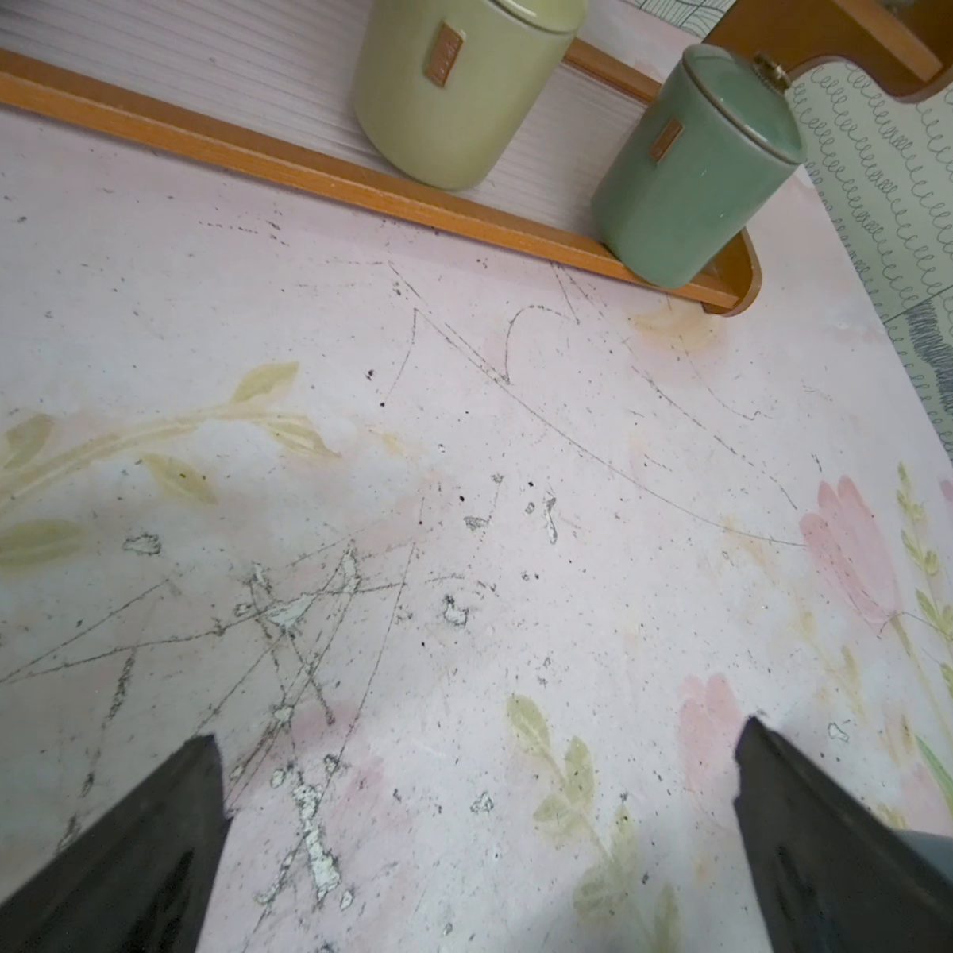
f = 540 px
Operator: distance from camera to the green canister at (709, 153) in meters? No need to be exact.
Robot: 0.26 meters
Operator: What would you say the width of the green canister at (709, 153) is in meters? No need to be exact.
Robot: 0.07 meters
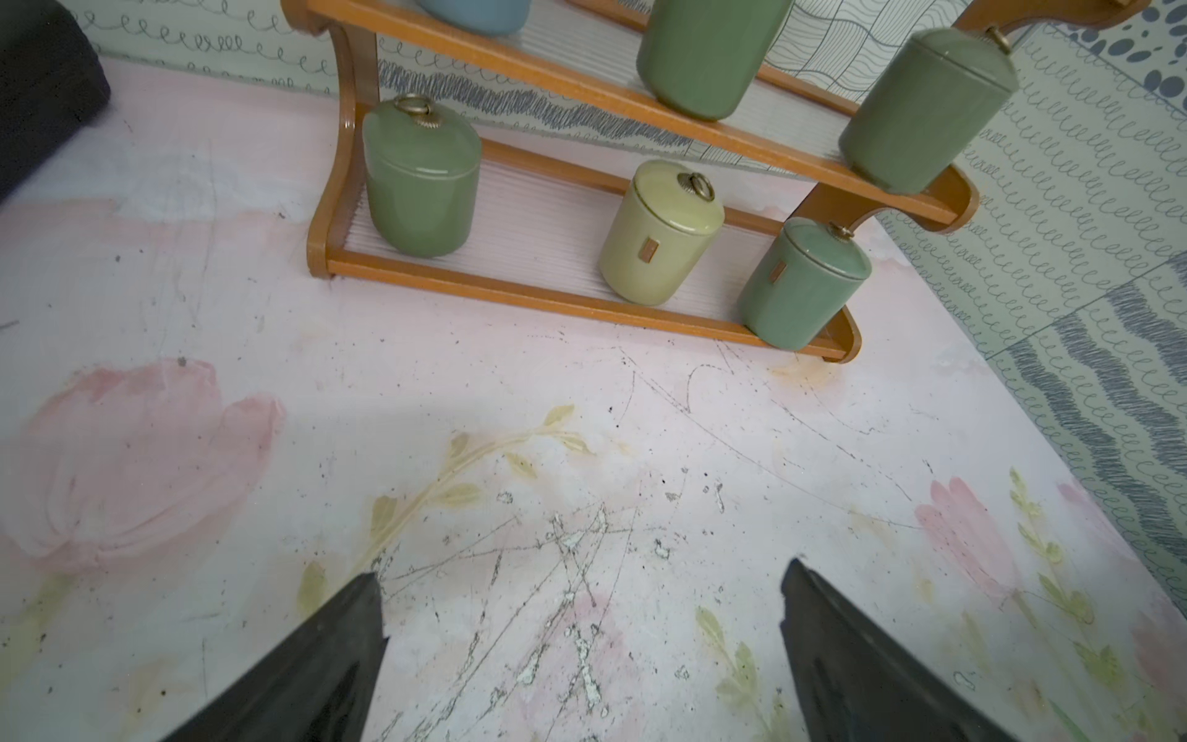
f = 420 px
Operator: distance from camera to the green canister at (422, 148) in meters? No need to be exact.
Robot: 0.26 meters
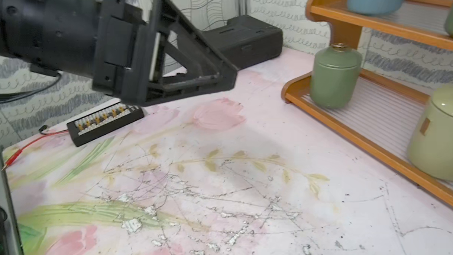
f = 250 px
Operator: distance from camera to the green canister at (337, 60) in meters? No need to be exact.
Robot: 0.40 meters
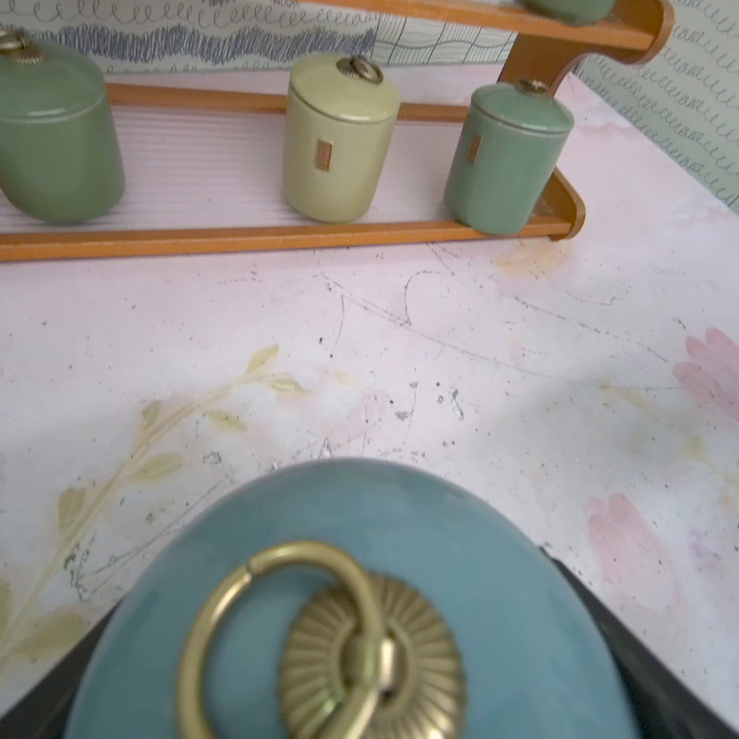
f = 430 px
Operator: distance from camera to the green canister at (516, 127) in meters? No need to be exact.
Robot: 0.31 meters
